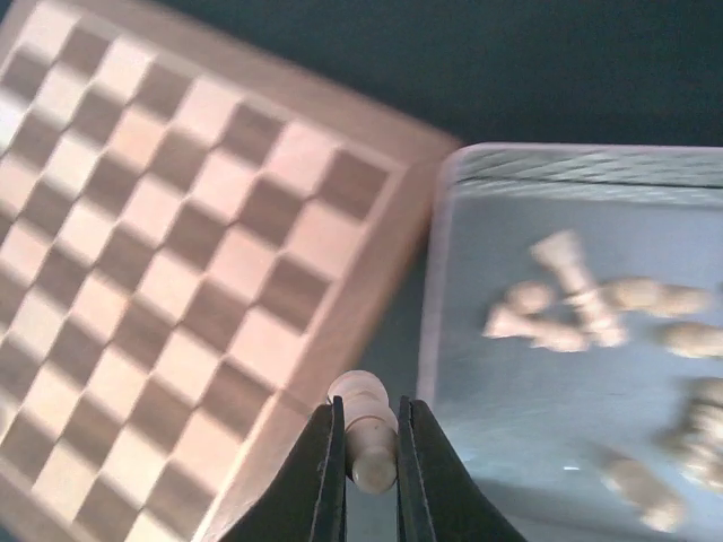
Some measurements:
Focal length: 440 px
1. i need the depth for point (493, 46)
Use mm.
About 228mm from the camera.
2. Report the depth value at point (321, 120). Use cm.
22.0cm, roughly.
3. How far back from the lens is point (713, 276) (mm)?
195mm, roughly.
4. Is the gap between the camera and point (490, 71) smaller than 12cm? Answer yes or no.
no
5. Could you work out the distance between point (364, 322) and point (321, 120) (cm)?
It's about 10.2cm.
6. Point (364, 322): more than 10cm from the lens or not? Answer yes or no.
yes
